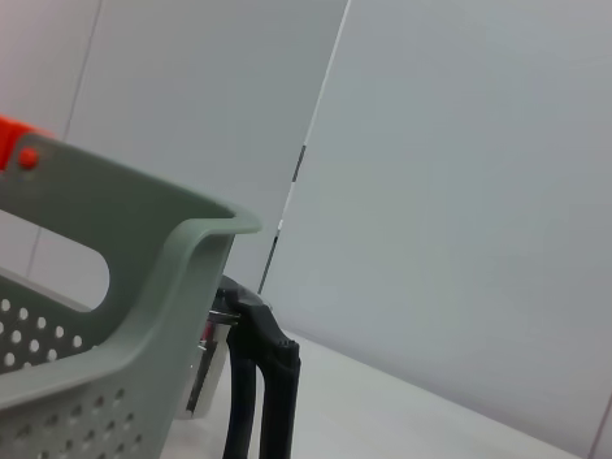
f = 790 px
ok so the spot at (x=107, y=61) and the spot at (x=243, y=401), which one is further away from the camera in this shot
The spot at (x=107, y=61).

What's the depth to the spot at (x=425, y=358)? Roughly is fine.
34 inches.

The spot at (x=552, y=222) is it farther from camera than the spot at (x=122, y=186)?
Yes.

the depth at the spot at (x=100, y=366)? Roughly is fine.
8 inches.

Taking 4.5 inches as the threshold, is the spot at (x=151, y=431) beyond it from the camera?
Yes.

